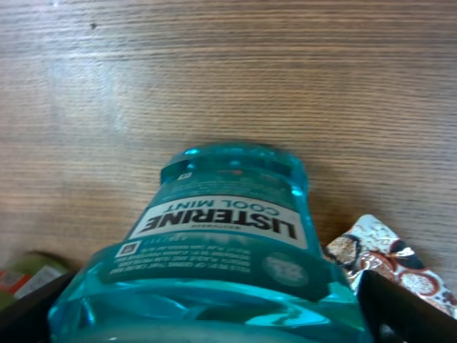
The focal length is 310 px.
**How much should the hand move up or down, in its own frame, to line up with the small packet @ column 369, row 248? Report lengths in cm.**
3.7 cm down

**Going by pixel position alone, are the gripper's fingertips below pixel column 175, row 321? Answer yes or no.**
no

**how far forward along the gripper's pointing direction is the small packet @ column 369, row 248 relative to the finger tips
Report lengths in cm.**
6.5 cm

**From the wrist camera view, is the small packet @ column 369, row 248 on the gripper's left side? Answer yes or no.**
no

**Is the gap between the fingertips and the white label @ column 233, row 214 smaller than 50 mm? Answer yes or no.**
yes

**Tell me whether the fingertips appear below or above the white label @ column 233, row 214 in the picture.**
below

